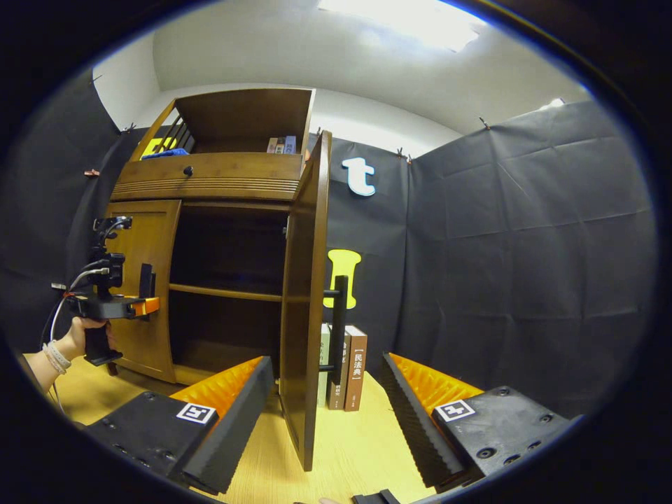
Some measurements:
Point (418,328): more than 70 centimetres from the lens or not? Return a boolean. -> True
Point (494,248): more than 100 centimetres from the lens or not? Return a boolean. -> False
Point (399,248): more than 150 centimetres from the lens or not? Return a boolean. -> False
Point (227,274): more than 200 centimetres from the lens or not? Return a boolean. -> False
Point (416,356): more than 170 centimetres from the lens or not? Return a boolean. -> False
